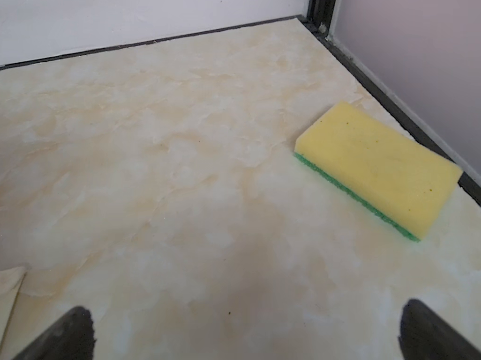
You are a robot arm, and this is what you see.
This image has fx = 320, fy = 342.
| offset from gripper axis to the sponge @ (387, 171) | right 11 cm, down 4 cm |
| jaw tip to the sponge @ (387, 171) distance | 20 cm |
